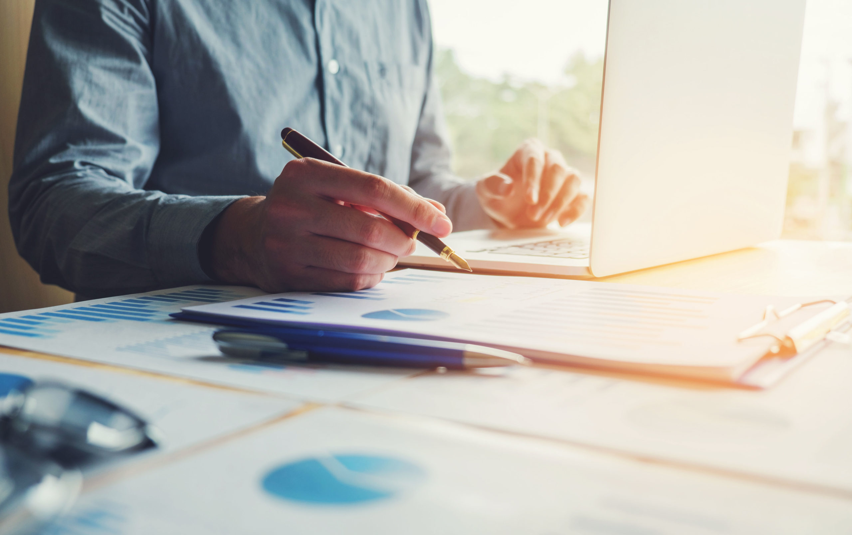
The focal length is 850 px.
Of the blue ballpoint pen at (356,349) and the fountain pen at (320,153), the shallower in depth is the blue ballpoint pen.
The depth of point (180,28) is 67.9 cm.
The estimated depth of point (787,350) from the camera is 33.7 cm.
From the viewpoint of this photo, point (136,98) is 65.7 cm away.
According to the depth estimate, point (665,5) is 47.3 cm from the camera.
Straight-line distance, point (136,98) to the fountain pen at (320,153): 23.9 cm.
